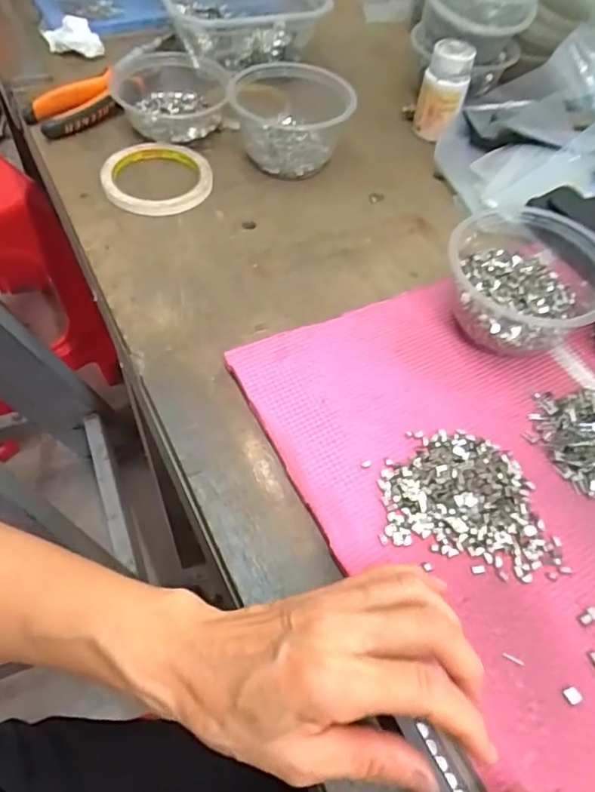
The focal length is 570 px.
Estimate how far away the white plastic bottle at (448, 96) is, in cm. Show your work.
Endpoints: (457, 39), (429, 141)
Actual size ≈ 10.7 cm
Size in the image = √((457 − 429)² + (141 − 39)²) = 106 px
Depth = focal length × actual size / size in the image = 570 × 10.7 / 106 = 57.5 cm
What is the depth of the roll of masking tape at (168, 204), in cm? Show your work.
Endpoints: (99, 179), (212, 179)
Actual size ≈ 10.4 cm
Size in the image = 212 − 99 = 113 px
Depth = focal length × actual size / size in the image = 570 × 10.4 / 113 = 52.5 cm
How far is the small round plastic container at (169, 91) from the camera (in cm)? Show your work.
Endpoints: (109, 90), (227, 90)
Actual size ≈ 11.9 cm
Size in the image = 227 − 109 = 118 px
Depth = focal length × actual size / size in the image = 570 × 11.9 / 118 = 57.5 cm
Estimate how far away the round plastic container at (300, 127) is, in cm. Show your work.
Endpoints: (229, 102), (357, 102)
Actual size ≈ 12.4 cm
Size in the image = 357 − 229 = 128 px
Depth = focal length × actual size / size in the image = 570 × 12.4 / 128 = 55.2 cm
